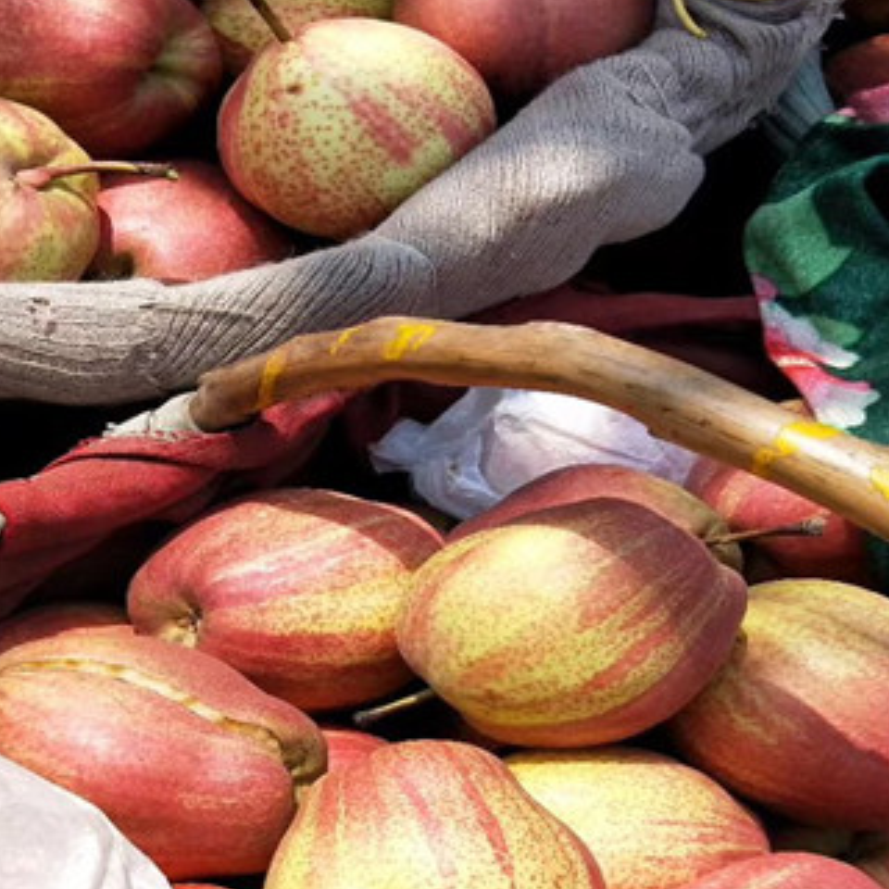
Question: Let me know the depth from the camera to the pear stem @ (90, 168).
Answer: It's roughly 66.7cm from the lens.

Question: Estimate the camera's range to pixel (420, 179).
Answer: 67.9cm.

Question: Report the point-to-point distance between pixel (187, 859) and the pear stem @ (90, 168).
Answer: The distance is about 18.3cm.

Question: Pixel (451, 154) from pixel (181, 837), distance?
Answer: approx 20.2cm

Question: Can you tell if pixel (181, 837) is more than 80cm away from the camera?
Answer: No

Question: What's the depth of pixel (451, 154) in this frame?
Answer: I'd say 68.2cm.

